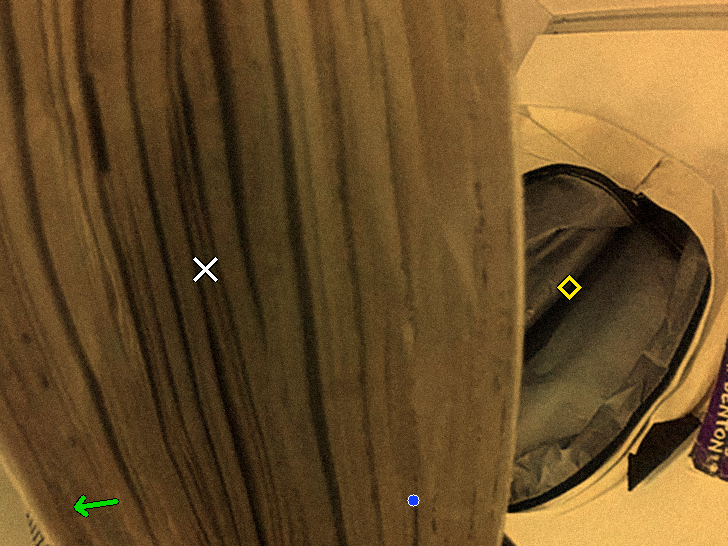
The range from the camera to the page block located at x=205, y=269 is 2.0 inches.
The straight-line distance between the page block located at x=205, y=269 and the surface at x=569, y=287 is 16.9 inches.
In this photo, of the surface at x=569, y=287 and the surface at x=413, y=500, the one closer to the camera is the surface at x=413, y=500.
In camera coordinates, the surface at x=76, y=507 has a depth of 2.0 inches.
